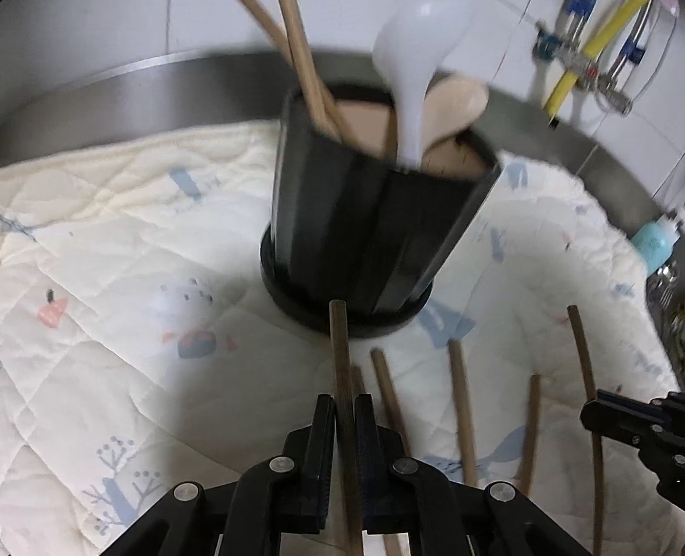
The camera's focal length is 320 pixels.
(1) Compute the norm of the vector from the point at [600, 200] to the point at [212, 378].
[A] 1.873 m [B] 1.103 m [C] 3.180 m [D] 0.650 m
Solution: D
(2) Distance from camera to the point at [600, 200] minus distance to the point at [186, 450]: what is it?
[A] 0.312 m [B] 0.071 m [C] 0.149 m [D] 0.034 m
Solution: A
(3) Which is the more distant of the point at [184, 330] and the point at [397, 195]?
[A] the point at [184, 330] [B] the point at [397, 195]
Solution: A
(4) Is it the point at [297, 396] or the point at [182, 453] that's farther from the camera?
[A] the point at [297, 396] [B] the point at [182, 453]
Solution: A
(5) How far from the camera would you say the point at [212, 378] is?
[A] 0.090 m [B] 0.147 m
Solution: B
